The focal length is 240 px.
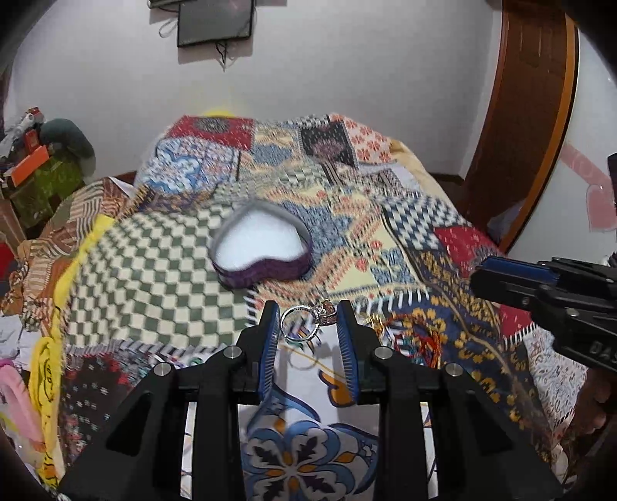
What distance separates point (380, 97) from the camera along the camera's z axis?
127.7 centimetres

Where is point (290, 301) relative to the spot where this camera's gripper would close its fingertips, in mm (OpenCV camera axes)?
(-16, 14, 81)

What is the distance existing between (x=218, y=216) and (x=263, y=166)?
301mm

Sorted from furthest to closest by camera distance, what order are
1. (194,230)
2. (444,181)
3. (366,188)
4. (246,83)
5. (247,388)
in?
(444,181) → (246,83) → (366,188) → (194,230) → (247,388)

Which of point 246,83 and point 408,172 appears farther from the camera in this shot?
point 246,83

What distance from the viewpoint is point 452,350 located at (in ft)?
0.491

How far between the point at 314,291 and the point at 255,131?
1.927ft

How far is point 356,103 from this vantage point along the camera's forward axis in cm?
128.8

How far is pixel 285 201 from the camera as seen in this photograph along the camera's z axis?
12.78 inches

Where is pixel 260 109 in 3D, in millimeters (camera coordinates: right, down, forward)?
(-281, -812, 1196)

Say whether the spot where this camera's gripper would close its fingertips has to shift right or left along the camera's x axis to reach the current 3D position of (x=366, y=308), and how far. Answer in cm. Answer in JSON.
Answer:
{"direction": "right", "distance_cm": 4.7}

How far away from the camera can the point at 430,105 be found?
1.352 m

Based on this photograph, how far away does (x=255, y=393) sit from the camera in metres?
0.064

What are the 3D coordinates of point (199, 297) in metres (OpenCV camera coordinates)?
(-0.108, 0.049, 0.213)

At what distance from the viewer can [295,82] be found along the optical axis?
3.677 feet

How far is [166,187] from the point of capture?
388mm

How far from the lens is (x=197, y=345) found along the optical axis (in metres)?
0.177

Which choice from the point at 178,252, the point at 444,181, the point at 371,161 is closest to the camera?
the point at 178,252

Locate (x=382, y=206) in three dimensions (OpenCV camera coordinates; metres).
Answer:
(0.097, -0.056, 0.299)

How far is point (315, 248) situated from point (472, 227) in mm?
290

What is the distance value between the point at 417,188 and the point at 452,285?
38.0cm

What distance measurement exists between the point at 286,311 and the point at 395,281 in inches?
4.10

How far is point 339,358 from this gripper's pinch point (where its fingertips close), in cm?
5.2

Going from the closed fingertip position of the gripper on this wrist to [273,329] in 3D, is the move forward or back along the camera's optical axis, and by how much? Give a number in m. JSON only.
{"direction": "back", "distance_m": 0.032}

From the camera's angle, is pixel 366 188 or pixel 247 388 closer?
pixel 247 388

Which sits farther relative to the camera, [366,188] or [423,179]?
[423,179]

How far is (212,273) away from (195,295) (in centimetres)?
3.1
